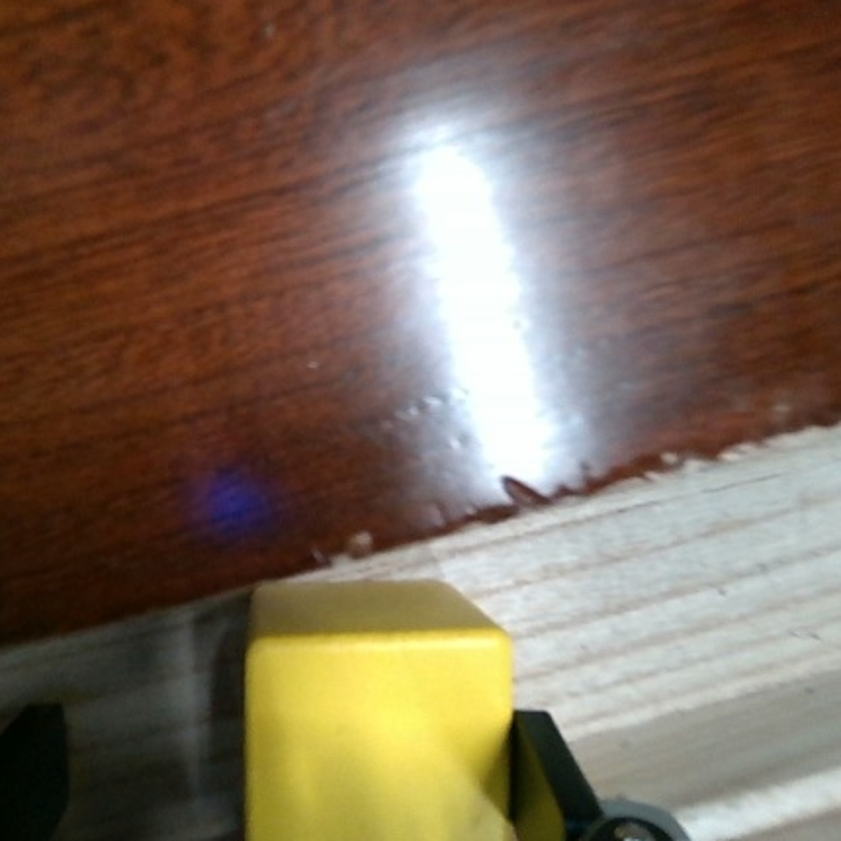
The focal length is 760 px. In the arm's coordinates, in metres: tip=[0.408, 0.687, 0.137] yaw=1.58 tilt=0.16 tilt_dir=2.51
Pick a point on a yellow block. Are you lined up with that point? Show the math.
Yellow block: at (376, 683)
Where the gripper would land: (295, 728)
Gap right in the image ≈ 0.014 m
Gap up in the image ≈ 0.018 m
Image right, in the arm's axes = (cos(yaw), sin(yaw)) = (cos(1.58), sin(1.58)) = (-0.009, 1.000)
Image up, in the arm's axes = (-sin(yaw), cos(yaw)) = (-1.000, -0.009)
Move = gap right * image right + gap up * image up = 0.014 * (-0.009, 1.000) + 0.018 * (-1.000, -0.009) = (-0.018, 0.014) m
New position = tip + move = (0.408, 0.687) + (-0.018, 0.014) = (0.390, 0.701) m
Distance to move = sqrt((-0.018)^2 + 0.014^2) = 0.023 m
Lined up (within 0.02 m)? 0.023 >= 0.02, so no
